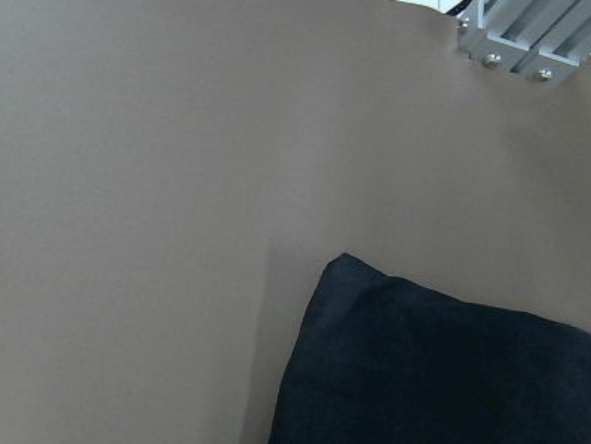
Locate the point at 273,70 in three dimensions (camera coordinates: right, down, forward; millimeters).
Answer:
(-11, -79, 366)

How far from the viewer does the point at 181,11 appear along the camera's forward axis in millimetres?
364

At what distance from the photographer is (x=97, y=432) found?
0.895 ft

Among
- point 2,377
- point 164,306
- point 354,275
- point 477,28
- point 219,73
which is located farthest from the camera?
point 477,28

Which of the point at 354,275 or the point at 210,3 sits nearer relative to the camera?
the point at 354,275

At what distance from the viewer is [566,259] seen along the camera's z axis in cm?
37.4

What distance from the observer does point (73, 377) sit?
279mm

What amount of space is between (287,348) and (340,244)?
0.06 meters

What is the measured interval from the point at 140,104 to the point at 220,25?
66 mm

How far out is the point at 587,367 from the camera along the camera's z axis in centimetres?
34.0

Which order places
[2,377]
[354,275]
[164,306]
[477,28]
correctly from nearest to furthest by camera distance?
[2,377] < [164,306] < [354,275] < [477,28]

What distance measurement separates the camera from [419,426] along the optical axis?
1.003ft

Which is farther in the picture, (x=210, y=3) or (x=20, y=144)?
(x=210, y=3)

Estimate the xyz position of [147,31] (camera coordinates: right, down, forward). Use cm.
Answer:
(-7.5, -9.6, 35.3)

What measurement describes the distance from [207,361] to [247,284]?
0.04m

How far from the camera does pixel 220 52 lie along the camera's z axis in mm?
361

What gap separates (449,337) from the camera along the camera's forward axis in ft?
1.07

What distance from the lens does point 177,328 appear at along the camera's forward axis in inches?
11.75

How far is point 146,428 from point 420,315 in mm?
136

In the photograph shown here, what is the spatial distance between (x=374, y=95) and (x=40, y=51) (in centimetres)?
17.1

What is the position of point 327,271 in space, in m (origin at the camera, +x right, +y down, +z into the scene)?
(0.015, 0.023, 0.327)

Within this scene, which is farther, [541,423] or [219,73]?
[219,73]

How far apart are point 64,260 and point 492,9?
0.26 meters
